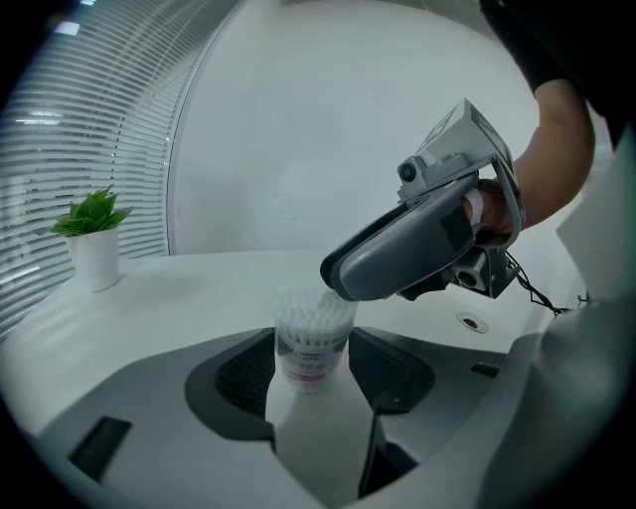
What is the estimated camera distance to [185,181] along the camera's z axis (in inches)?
17.01

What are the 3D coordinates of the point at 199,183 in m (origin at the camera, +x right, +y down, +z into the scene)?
(-0.494, -0.297, 0.496)

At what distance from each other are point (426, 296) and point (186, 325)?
0.43 meters

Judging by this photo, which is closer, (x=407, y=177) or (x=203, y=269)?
(x=407, y=177)

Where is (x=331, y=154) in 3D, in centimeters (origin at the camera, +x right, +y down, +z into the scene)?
(5.5, -39.9, 53.3)

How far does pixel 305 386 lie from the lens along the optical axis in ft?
0.31

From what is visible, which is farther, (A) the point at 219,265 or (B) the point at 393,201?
(B) the point at 393,201

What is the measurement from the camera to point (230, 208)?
66.4 cm

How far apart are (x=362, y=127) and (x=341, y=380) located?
0.75 m

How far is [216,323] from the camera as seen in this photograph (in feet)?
0.52

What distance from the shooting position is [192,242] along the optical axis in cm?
52.7

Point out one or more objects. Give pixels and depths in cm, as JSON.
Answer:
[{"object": "cotton swab container", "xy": [313, 339], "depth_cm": 7.8}]

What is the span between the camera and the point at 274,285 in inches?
10.92

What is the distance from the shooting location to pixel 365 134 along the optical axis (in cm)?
48.9

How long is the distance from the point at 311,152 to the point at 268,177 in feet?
0.70

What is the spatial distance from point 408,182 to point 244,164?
28.69 inches

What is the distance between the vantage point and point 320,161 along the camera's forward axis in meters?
0.55

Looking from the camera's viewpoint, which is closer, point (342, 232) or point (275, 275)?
point (275, 275)
